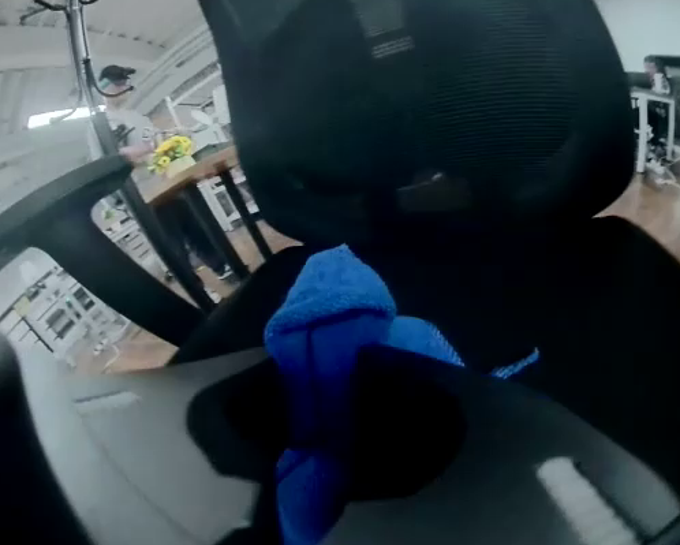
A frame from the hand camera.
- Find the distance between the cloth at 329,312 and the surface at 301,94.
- ~8.1 inches
